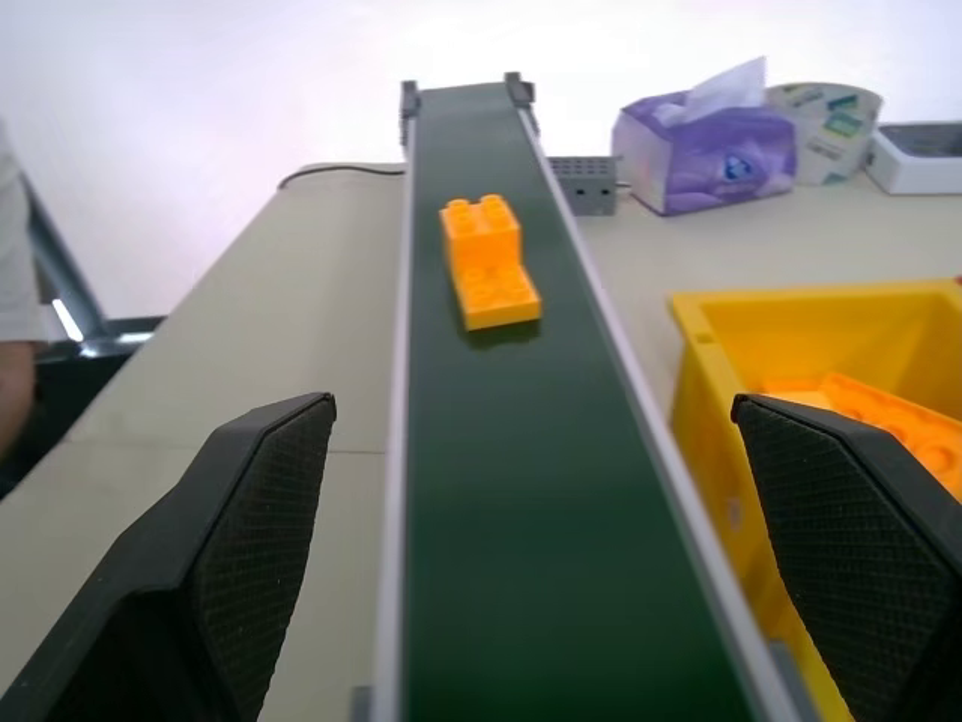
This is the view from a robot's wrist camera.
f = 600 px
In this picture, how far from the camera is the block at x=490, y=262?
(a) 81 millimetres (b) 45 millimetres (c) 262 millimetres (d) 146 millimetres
c
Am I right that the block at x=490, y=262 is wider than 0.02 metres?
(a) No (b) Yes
b
